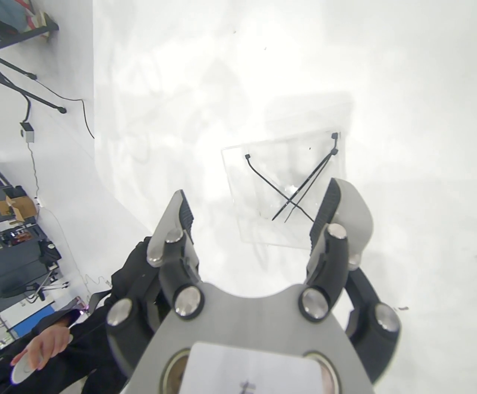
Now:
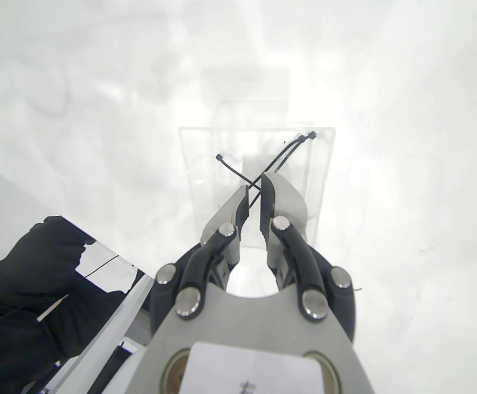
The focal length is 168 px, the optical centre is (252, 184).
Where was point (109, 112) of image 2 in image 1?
[168, 155]
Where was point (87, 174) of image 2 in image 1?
[159, 197]
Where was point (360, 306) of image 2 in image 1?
[415, 333]
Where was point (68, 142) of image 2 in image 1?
[150, 177]
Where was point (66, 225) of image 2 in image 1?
hidden
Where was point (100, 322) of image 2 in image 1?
hidden
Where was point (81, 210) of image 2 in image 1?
[158, 224]
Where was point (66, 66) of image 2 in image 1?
[147, 132]
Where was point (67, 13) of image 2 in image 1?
[146, 103]
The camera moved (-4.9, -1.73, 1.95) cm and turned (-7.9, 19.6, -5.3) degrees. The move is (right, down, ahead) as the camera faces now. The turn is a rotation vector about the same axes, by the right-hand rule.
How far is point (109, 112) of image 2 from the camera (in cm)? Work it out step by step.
In image 1: (168, 155)
Lens distortion: small
Without the rotation = (168, 155) rotated by (7.9, -19.6, 5.3) degrees = (76, 104)
Parallax in x = 76 - 109 = -33 px
Pixels from centre = 76 - 252 = -176 px
Depth = (focal length * move right - pixels from centre * move ahead) / parallax = (168 * (-4.9) - (-176) * 1.95) / (-33) = (-823.2 - (-343.2)) / (-33) = -480 / (-33) = 14.5 cm
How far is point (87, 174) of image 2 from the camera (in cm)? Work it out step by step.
In image 1: (159, 197)
Lens distortion: small
Without the rotation = (159, 197) rotated by (7.9, -19.6, 5.3) degrees = (61, 159)
Parallax in x = 61 - 87 = -26 px
Pixels from centre = 61 - 252 = -191 px
Depth = (focal length * move right - pixels from centre * move ahead) / parallax = (168 * (-4.9) - (-191) * 1.95) / (-26) = (-823.2 - (-372.45)) / (-26) = -450.75 / (-26) = 17.3 cm
